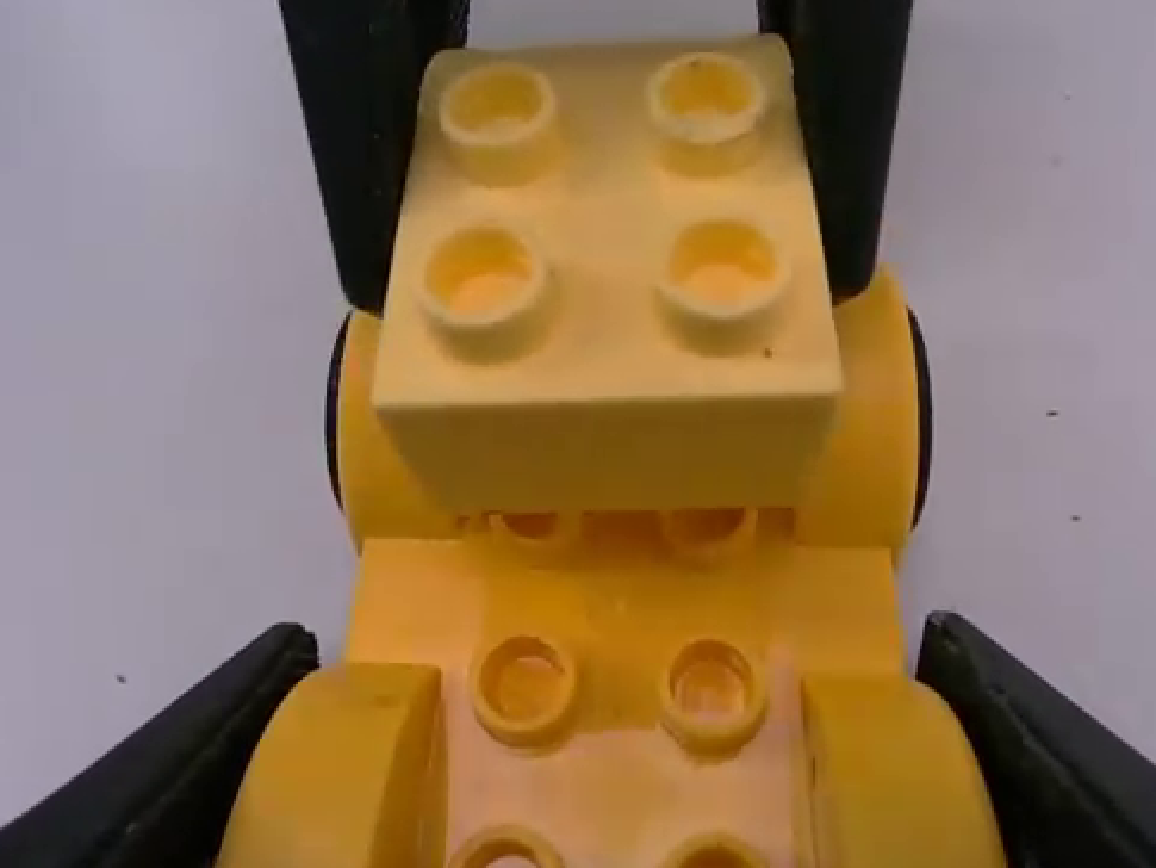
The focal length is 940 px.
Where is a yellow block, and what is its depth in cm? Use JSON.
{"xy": [611, 332], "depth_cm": 6.6}
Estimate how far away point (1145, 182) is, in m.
0.144
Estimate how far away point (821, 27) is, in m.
0.069
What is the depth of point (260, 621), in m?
0.109
